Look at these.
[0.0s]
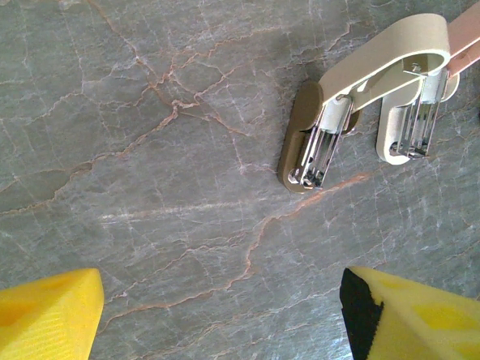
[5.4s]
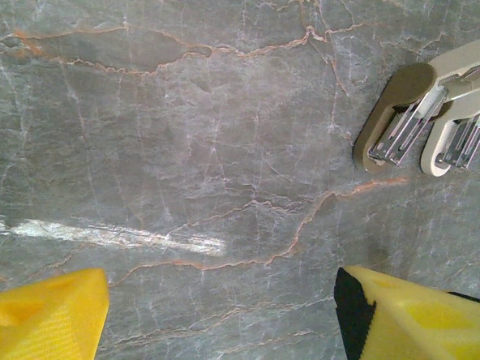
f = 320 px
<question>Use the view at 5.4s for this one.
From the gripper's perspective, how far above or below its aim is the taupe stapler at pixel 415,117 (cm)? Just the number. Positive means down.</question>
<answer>-1.8</answer>
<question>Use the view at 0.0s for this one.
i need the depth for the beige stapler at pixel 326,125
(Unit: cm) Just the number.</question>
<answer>17.1</answer>
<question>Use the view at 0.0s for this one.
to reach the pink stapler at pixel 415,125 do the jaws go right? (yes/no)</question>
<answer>Yes.</answer>
